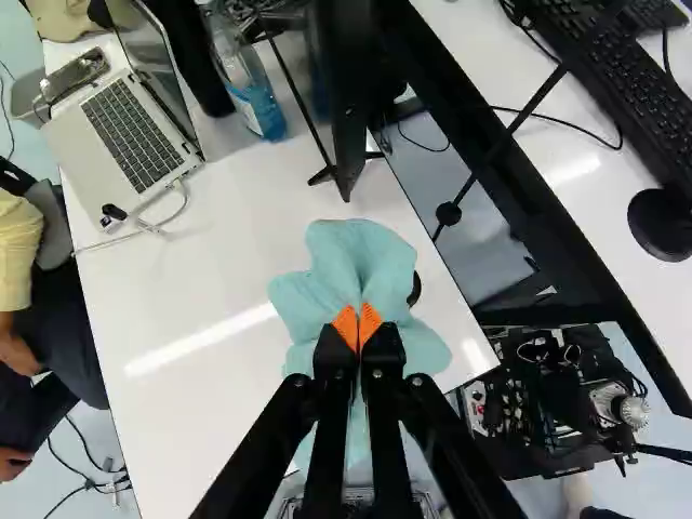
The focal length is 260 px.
(1) farther from camera: point <185, 14> or point <631, 176>?
Solution: point <185, 14>
(2) How big is the depth gap between point <268, 56> and point <197, 83>? (Unit: cm)
Solution: 10.1 cm
(3) 30 cm — is point <226, 215> closer than that to the camera? (Y/N)
Solution: N
(4) Seen from the camera, which is farther off, point <601, 463> or point <395, 103>?
Solution: point <395, 103>
(5) For the log: distance between point <395, 103> and point <631, 176>? (Unit: cm)
Solution: 134.8 cm
(6) Estimate the distance that separates point <197, 83> and point <601, 463>. (Unit: cm)
Solution: 182.9 cm
